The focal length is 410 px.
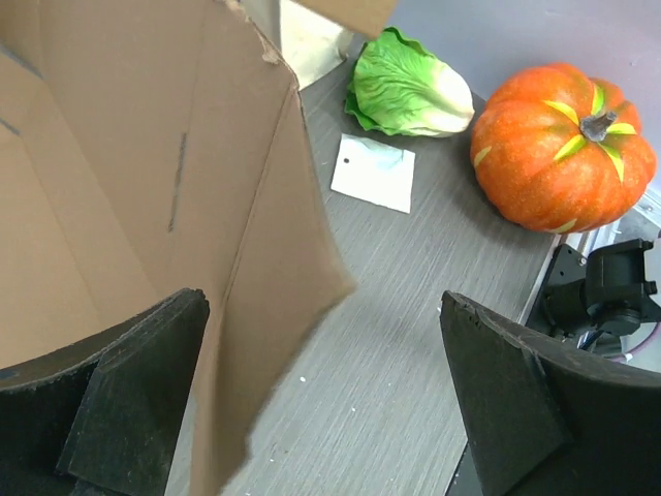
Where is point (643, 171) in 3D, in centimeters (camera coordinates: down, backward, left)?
(-9.7, -49.1, -38.3)

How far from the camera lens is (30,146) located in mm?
396

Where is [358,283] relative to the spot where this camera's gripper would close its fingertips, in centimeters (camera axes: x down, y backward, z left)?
(2.1, -32.6, -3.5)

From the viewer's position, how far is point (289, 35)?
47.5 cm

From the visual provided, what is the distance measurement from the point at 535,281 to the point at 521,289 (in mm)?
29

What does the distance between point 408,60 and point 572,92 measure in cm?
20.5

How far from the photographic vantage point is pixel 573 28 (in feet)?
1.798

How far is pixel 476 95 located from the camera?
66.9cm

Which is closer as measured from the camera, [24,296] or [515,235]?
[24,296]

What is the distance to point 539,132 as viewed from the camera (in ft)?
1.541

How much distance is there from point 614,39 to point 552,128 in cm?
19.2

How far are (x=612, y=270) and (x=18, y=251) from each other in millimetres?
593

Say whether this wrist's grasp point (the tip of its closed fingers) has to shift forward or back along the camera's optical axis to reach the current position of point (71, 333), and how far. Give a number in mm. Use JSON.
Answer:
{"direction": "forward", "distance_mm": 222}

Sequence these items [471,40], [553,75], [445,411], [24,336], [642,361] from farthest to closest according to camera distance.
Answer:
[471,40] → [642,361] → [553,75] → [445,411] → [24,336]

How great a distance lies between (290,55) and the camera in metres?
0.498

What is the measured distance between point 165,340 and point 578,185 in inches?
19.60

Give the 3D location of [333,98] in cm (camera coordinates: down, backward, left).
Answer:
(-21.1, -56.4, -0.2)

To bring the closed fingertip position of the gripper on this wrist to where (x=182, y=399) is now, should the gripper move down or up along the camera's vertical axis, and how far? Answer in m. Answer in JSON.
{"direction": "down", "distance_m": 0.028}

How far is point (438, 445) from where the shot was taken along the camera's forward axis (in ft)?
1.426

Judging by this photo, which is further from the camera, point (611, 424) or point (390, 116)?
point (390, 116)

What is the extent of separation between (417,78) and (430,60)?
3.3 cm

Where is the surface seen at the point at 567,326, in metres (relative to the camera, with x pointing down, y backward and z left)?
(0.093, -0.492, -0.289)

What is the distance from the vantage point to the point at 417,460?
42.4 cm

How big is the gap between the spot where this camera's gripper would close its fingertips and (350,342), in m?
0.312

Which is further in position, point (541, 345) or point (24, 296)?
point (24, 296)

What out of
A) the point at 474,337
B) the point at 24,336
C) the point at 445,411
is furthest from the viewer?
the point at 445,411

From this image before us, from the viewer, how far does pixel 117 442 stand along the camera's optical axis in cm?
8.6
